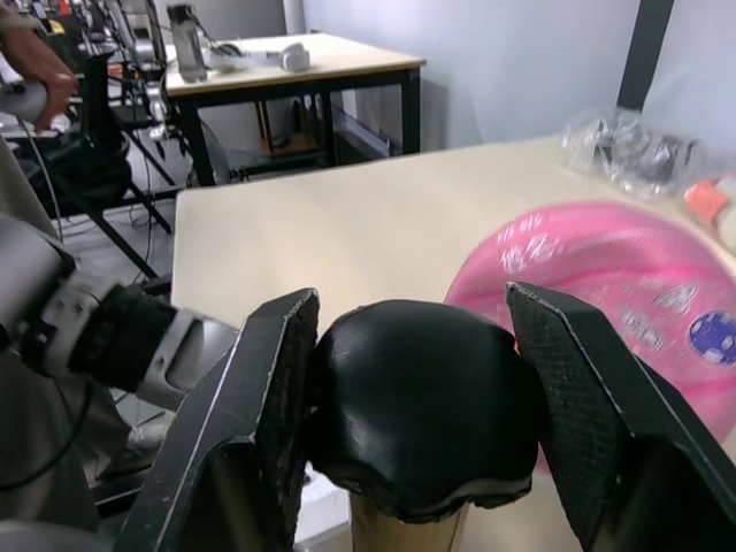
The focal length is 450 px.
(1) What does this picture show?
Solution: A robot gripper holds a rounded black object above a pale table with a shiny pink item and some clear plastic on it, in a cluttered workspace with another table behind.
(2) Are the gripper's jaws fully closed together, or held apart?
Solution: Held apart, around something
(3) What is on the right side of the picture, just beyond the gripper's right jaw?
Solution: It is a shiny, rounded pink item with white markings and a blue spot.
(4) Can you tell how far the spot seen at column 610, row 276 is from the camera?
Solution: 23.1 centimetres.
